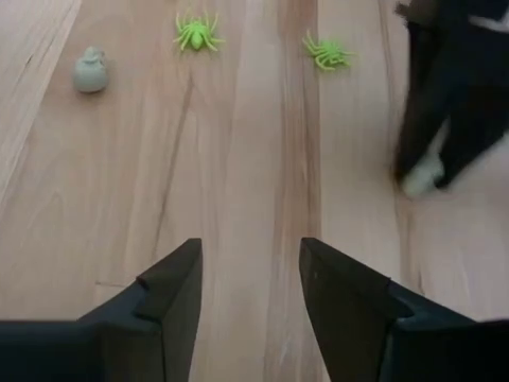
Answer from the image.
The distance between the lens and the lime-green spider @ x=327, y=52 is 20.3 centimetres.
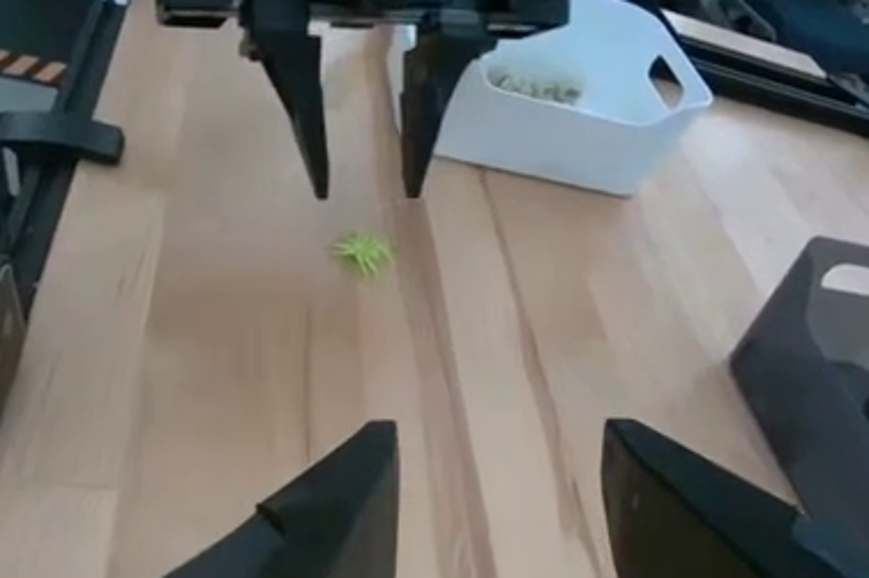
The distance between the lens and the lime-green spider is 39.7 centimetres.
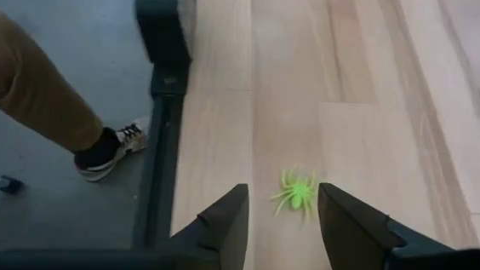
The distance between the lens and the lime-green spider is 18.6 centimetres.
